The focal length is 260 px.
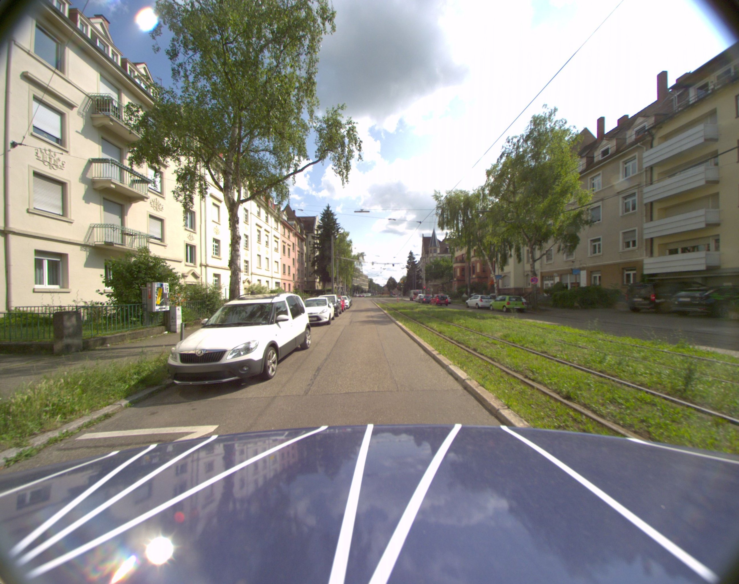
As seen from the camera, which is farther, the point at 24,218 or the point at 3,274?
the point at 24,218

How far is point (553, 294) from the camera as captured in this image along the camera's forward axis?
87.2 feet

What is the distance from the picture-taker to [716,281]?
17.5m

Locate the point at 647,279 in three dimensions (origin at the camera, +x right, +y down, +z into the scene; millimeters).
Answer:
(22258, -1272, 20918)

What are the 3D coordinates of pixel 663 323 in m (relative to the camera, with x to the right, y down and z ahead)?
(15.26, 1.47, 13.52)

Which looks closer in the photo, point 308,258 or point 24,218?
point 24,218

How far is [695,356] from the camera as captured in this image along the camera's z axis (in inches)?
245

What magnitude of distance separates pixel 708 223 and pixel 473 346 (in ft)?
73.9

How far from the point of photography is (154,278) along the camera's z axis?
1040cm

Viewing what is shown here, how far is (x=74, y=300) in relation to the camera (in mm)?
12051

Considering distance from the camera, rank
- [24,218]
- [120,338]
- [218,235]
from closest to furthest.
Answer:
[120,338] < [24,218] < [218,235]

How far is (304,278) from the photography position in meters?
57.5

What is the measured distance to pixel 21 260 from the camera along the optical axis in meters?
10.2

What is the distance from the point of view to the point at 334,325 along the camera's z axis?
13806 millimetres

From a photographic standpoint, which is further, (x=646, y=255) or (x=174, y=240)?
(x=646, y=255)

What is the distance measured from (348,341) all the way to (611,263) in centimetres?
2853

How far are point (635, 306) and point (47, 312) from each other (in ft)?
101

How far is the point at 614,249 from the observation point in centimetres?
2431

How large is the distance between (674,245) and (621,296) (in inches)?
200

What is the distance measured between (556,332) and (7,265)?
835 inches

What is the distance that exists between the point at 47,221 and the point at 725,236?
37299mm

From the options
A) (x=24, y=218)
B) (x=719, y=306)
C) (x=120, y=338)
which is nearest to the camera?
(x=120, y=338)

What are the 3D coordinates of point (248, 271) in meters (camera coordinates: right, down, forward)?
(-14.46, -2.83, 30.66)
